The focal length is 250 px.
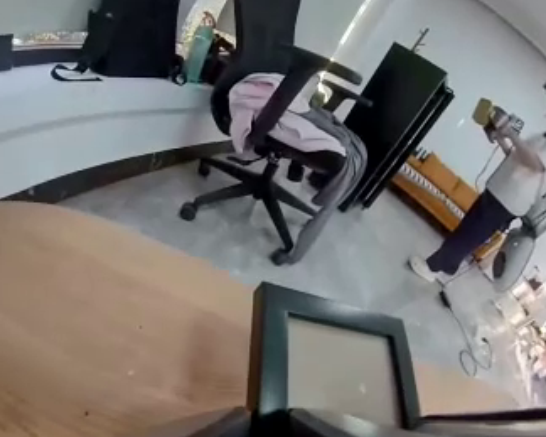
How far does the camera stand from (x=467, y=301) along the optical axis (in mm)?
1863

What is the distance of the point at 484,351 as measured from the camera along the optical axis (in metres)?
1.35

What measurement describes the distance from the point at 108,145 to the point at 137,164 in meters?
0.19

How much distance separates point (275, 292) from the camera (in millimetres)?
125

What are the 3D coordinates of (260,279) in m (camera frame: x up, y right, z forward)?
(-0.220, -0.046, 0.910)

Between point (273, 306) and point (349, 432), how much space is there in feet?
0.23

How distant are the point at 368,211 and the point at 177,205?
1.62m

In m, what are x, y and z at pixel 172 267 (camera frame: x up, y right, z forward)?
(-0.038, -0.082, 0.197)

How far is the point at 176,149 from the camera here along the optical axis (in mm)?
1214

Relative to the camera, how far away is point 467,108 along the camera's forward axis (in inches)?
116.20

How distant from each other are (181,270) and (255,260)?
0.79 metres

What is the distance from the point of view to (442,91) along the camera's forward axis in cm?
151.7

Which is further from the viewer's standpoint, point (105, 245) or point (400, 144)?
point (400, 144)

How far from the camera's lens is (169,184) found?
44.65 inches

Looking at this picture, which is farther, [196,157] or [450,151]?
[450,151]

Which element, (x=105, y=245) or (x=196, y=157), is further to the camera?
(x=196, y=157)

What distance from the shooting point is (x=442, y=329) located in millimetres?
1279

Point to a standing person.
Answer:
[513, 172]
